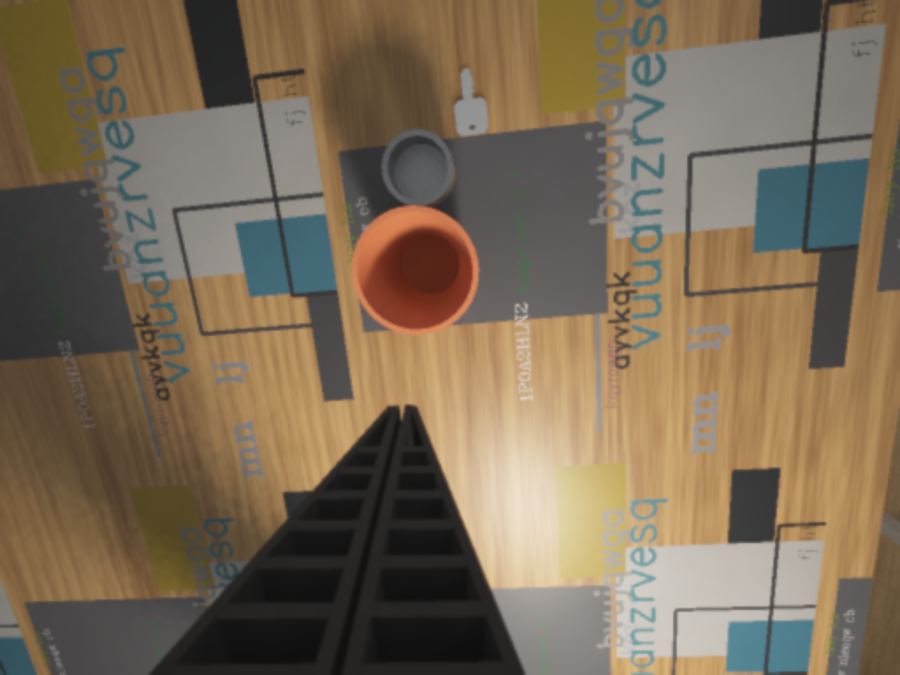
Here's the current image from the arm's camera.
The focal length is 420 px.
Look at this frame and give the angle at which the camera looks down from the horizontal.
77°

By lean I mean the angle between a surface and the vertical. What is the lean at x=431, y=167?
90°

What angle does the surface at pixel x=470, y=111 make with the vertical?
90°

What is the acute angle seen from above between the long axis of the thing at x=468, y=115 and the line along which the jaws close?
83°

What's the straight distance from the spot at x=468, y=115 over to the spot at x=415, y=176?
5cm

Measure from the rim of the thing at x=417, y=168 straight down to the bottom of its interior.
2cm

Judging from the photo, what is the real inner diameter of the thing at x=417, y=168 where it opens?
4cm

